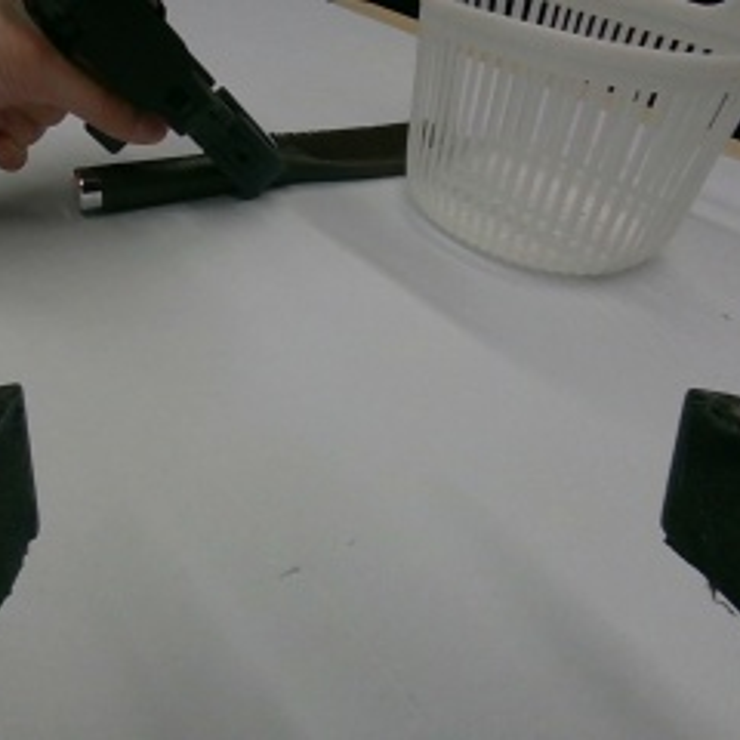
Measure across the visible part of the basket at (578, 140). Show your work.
Physical span ≈ 12.6 cm
Edges: (408, 138), (729, 138)
Span in the image = 729 - 408 = 321 px
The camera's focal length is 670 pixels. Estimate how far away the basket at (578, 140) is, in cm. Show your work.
Depth = focal length * physical span / span in the image = 670 * 12.6 / 321 = 26.3 cm
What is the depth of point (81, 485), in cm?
19.4
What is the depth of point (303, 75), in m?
0.461
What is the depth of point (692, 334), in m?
0.264
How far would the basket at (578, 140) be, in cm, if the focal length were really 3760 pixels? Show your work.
Depth = focal length * physical span / span in the image = 3760 * 12.6 / 321 = 147.6 cm
